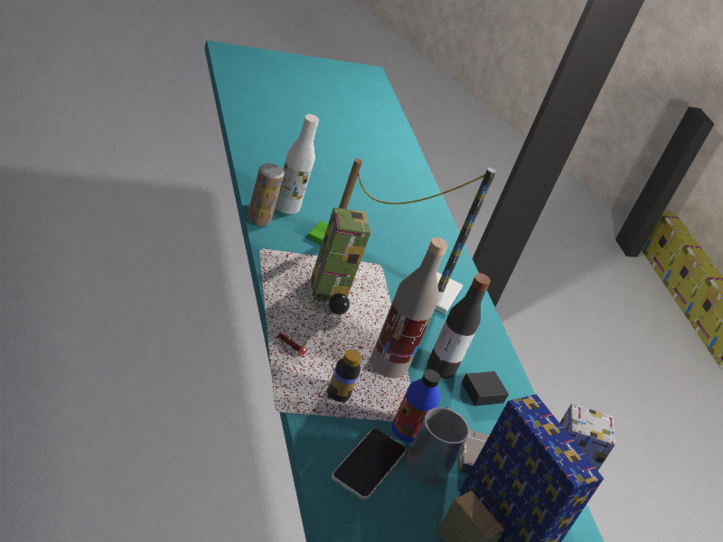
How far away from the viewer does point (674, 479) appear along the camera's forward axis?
10.484ft

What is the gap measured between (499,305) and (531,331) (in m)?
0.16

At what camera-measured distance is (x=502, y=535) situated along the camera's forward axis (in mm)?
1586

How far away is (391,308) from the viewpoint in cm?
177.4

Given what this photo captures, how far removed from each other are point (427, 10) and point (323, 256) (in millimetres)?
3475

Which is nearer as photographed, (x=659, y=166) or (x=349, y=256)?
(x=349, y=256)

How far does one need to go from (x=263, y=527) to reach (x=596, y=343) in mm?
1602

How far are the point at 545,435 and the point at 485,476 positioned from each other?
0.16 metres

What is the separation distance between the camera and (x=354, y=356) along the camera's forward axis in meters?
1.71

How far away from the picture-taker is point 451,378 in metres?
1.89

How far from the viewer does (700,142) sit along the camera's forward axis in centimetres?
385.1

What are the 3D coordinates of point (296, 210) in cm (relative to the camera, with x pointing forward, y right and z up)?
(216.4, -14.4, 13.3)

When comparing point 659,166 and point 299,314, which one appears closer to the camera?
point 299,314

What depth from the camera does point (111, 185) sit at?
3.56m

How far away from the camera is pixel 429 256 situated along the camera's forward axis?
66.74 inches

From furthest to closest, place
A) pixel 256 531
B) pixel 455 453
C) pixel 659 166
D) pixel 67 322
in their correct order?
pixel 659 166
pixel 67 322
pixel 256 531
pixel 455 453

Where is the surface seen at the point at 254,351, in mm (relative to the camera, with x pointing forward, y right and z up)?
(3105, -341, -258)
